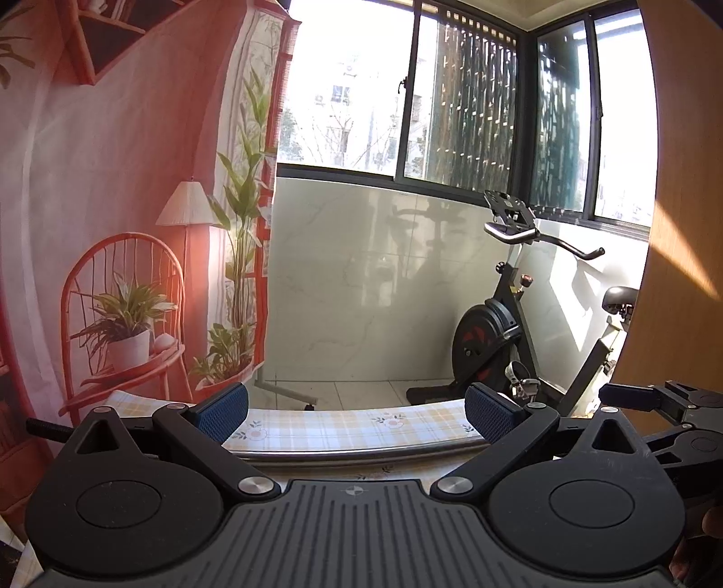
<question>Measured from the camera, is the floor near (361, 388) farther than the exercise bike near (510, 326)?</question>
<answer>yes</answer>
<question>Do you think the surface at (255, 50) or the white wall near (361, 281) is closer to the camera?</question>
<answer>the surface at (255, 50)</answer>
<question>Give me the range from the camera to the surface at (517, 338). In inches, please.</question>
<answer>48.5 in</answer>
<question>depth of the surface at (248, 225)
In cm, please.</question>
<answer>112.2 cm</answer>
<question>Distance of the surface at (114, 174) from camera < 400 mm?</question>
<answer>no</answer>
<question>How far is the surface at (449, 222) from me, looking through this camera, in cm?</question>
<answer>160.3 cm</answer>
